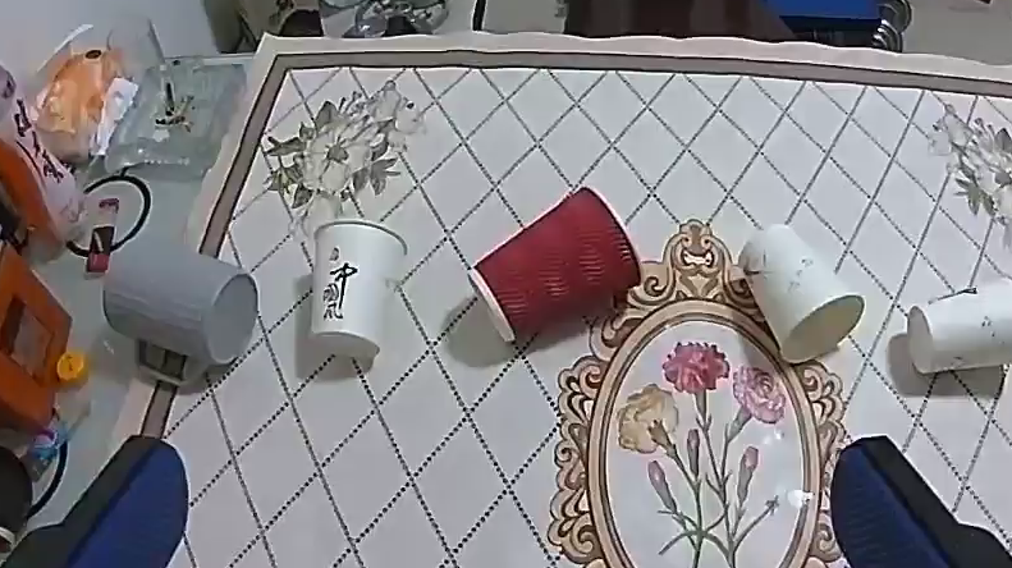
Question: Figure out the length of the red ribbed paper cup at (572, 264). Give it in centimeters. No need to be exact.
Answer: About 11cm

Question: How far from the camera would you say the red ribbed paper cup at (572, 264) is, in centimeters? No need to be exact.
Answer: About 55cm

Question: For a two-finger grasp, how wide is the red ribbed paper cup at (572, 264), in centimeters? No need to be exact.
Answer: About 8cm

Question: How far off is the plain white cup at (800, 293) from the red ribbed paper cup at (572, 264), in centimeters? No need to be exact.
Answer: About 16cm

